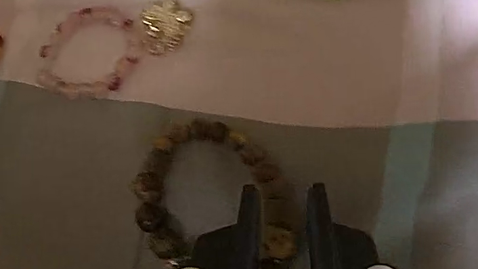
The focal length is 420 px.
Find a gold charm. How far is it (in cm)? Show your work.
Position in the image: (166, 22)
Opposite edges: (145, 31), (192, 20)
Span in pixels = √((192 − 145)² + (31 − 20)²) = 48 px
Physical span ≈ 2.1 cm
Depth = focal length × physical span ÷ span in pixels = 420 × 2.1 ÷ 48 = 18.4 cm
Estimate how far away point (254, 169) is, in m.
0.150
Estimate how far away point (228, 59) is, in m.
0.171
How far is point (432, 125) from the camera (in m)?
0.147
